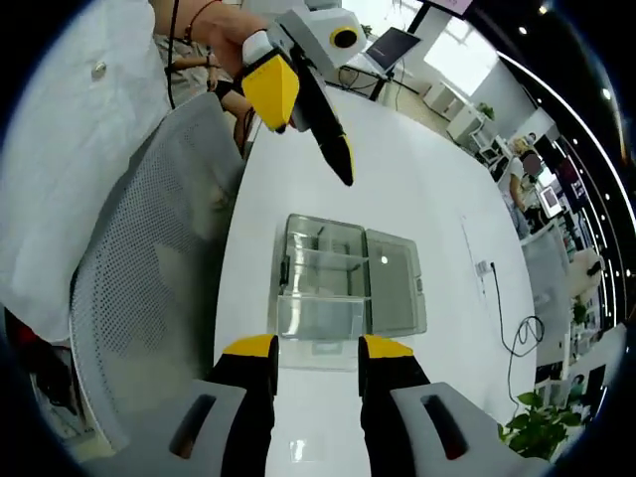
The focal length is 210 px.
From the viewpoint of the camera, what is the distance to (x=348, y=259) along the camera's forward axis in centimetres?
28.7

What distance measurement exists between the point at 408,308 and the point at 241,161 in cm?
39.0

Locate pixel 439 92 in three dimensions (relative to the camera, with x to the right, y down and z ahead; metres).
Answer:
(2.581, -3.197, 3.067)

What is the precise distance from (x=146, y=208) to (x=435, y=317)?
0.487 m

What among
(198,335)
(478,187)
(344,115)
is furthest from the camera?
(478,187)

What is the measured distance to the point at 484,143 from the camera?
7.637 feet

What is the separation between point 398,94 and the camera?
3.130 metres

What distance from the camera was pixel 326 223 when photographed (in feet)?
0.988

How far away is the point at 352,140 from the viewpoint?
49.2 centimetres

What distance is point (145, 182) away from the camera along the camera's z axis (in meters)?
0.162

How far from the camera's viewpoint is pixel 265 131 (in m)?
0.412

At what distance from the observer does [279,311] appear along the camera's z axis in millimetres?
230

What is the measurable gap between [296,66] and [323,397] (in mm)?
392

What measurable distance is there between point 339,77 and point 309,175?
100.64 inches

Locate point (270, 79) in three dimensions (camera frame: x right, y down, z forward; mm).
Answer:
(-24, -81, 79)

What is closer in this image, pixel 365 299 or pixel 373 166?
pixel 365 299

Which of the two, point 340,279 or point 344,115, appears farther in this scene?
point 344,115

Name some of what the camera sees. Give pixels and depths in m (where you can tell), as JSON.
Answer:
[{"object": "white table", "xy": [417, 190], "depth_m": 0.491}, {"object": "clear plastic box", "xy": [328, 297]}, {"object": "grey mesh chair", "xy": [159, 248]}]
